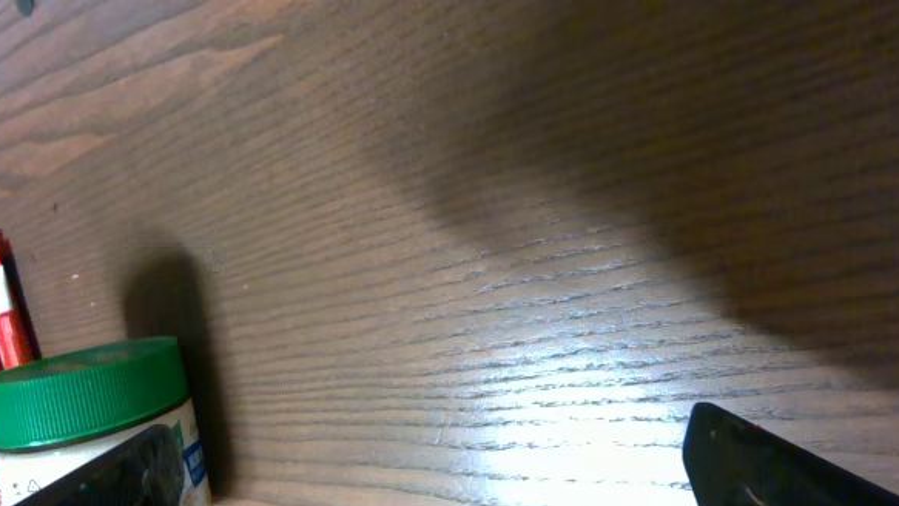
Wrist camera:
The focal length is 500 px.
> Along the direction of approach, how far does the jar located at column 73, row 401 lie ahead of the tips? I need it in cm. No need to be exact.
6 cm.
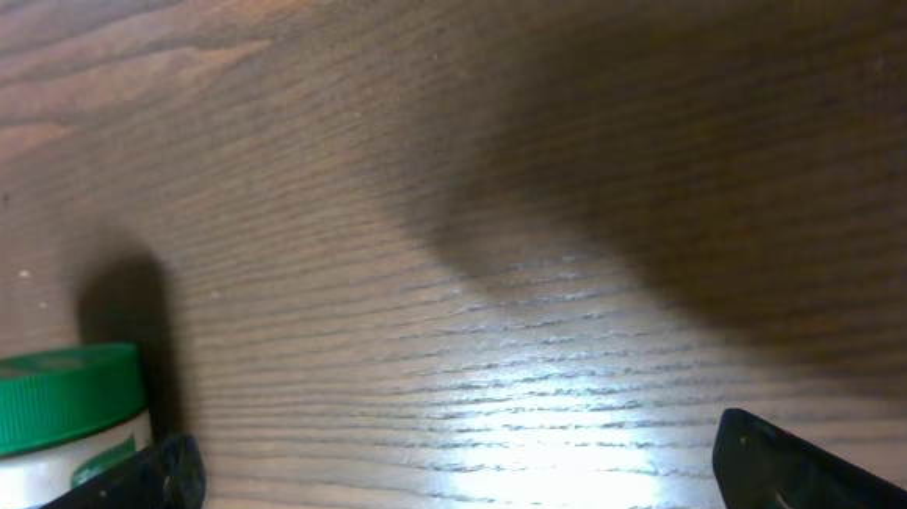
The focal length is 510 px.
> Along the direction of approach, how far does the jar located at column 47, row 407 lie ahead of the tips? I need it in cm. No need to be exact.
6 cm.
